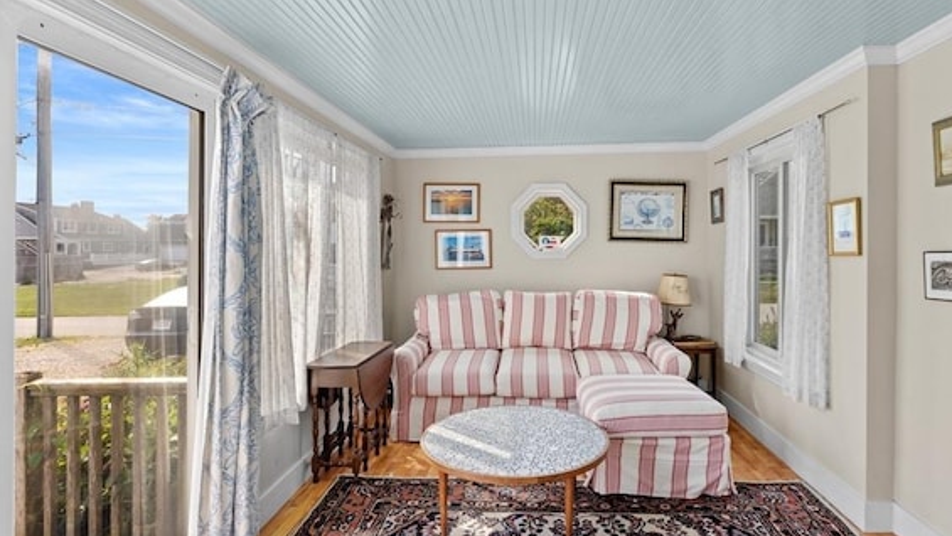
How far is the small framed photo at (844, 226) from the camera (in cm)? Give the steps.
Endpoints: (844, 198), (845, 256)
True size ≈ 29.6 cm
Size in the image = √((845 - 844)² + (256 - 198)²) = 58 px
Focal length ≈ 480 px
Distance = focal length × true size / size in the image = 480 × 29.6 / 58 = 245.0 cm
